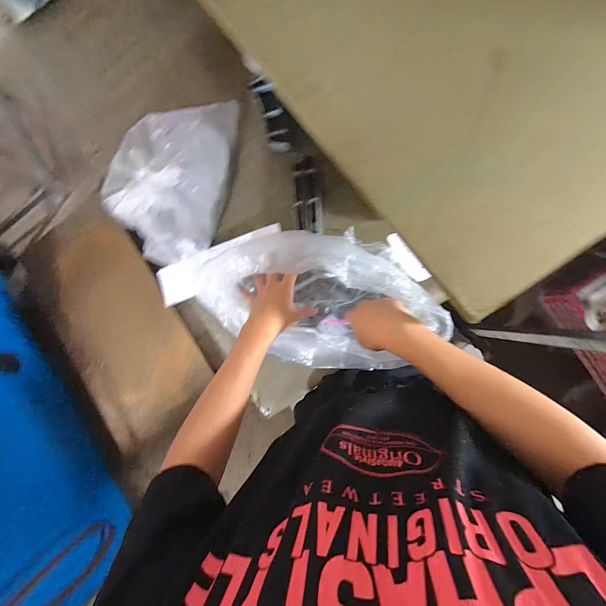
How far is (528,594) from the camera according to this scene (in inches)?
6.18

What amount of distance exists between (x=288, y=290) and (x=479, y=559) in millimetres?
406

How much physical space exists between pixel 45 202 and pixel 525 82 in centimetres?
223.0

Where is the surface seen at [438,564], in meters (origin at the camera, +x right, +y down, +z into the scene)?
(0.082, 0.157, 0.174)

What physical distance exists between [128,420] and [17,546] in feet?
1.654

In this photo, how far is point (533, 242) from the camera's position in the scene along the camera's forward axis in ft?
1.124

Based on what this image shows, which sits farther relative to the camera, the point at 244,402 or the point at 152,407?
the point at 152,407

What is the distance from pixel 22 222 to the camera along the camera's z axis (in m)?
1.624

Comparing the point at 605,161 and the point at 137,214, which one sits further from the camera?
the point at 137,214

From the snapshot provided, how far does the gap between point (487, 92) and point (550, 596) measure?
0.468m

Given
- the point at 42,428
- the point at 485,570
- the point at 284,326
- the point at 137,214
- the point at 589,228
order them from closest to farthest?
the point at 485,570 < the point at 589,228 < the point at 284,326 < the point at 137,214 < the point at 42,428

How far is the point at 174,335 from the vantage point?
1426 millimetres

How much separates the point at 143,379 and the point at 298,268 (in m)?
1.264

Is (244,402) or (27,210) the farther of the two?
(27,210)

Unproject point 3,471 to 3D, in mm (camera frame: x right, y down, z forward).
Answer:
(-1164, 657, 1123)

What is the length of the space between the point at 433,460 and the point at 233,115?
76.2 cm

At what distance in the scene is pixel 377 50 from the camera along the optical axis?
0.372 m

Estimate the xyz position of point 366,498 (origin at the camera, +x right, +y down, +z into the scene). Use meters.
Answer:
(0.052, 0.162, 0.240)

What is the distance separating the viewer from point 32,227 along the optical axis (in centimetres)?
165.9

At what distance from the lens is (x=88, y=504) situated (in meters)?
1.237

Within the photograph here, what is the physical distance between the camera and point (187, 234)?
0.622 metres

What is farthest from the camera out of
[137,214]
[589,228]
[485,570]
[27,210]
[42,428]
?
[27,210]

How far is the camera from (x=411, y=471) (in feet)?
0.858
